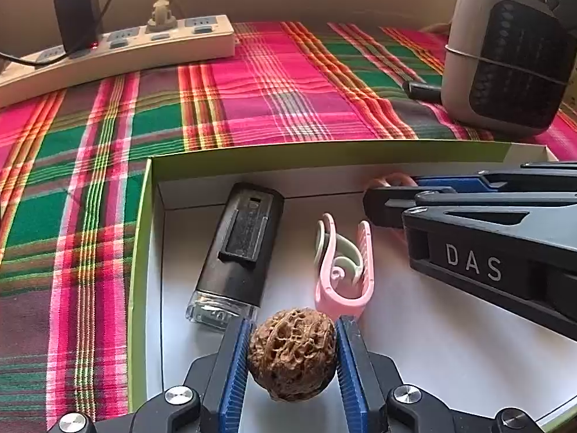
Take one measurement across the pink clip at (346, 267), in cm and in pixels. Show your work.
Actual span ≈ 2.3 cm
Opposite edges: (317, 266), (373, 268)
Apparent span = √((373 - 317)² + (268 - 266)²) = 56 px
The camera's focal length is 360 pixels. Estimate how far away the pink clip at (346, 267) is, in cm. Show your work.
Depth = focal length × actual span / apparent span = 360 × 2.3 / 56 = 14.8 cm
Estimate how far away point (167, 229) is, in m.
0.167
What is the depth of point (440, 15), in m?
0.460
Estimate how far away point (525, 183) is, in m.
0.124
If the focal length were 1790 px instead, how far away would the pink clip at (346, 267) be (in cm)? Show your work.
Depth = focal length × actual span / apparent span = 1790 × 2.3 / 56 = 73.5 cm
